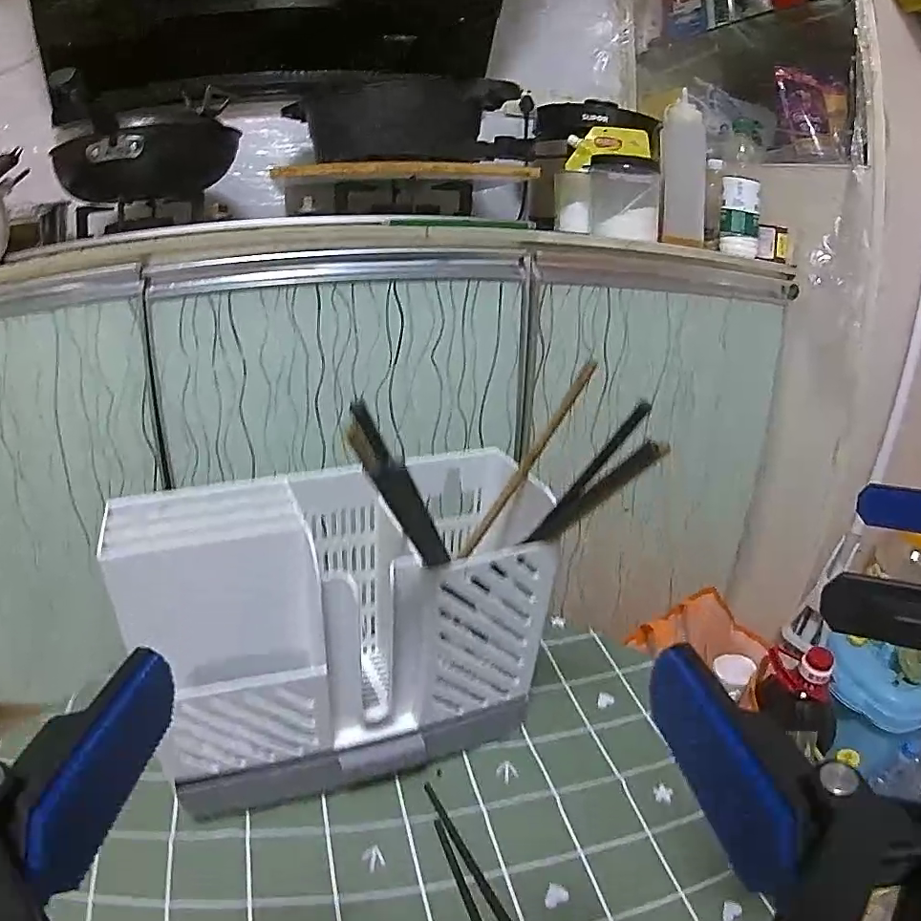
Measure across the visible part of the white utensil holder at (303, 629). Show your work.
Actual size ≈ 16.7 cm
Edge pixels: (317, 472), (357, 747)
Size in pixels = √((357 − 317)² + (747 − 472)²) = 278 px
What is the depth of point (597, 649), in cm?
47.4
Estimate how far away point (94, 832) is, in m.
0.071
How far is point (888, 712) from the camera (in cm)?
59.3
